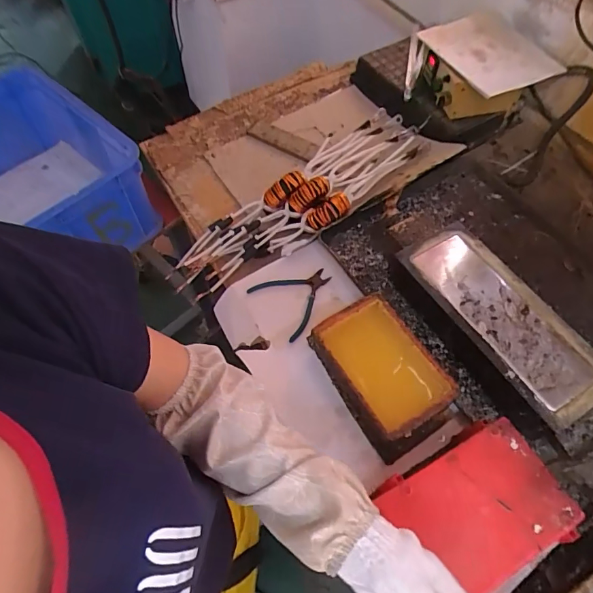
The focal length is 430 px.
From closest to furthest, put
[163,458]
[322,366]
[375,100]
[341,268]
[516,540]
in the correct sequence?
[163,458] → [516,540] → [322,366] → [341,268] → [375,100]

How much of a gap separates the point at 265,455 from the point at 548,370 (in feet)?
1.448

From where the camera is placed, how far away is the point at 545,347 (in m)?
0.628

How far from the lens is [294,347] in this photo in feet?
2.371

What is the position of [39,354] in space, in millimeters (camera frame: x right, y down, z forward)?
(-134, 30, 227)

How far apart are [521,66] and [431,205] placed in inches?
12.88

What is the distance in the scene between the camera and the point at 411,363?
2.145 ft

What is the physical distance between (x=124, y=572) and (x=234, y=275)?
1.985ft

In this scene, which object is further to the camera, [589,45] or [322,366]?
[589,45]

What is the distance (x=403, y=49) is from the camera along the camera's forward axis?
3.486 ft

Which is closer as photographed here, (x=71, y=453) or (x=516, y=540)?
(x=71, y=453)

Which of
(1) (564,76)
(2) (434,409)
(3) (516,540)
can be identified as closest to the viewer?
(3) (516,540)

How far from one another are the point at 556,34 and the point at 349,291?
27.74 inches

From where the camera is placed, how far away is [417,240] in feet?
2.422

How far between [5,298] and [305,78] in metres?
1.090

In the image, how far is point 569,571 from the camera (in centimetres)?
57.0

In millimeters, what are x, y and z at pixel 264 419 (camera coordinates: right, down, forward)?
(-30, 116, 409)

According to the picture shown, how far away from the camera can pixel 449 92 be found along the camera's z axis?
35.54 inches

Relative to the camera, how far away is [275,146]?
1.022 metres

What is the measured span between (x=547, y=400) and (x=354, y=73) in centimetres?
89.1

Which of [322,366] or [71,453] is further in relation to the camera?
[322,366]

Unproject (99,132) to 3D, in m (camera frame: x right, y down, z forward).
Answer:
(-0.391, -0.326, 0.863)

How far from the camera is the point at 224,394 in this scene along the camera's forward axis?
39.3 cm
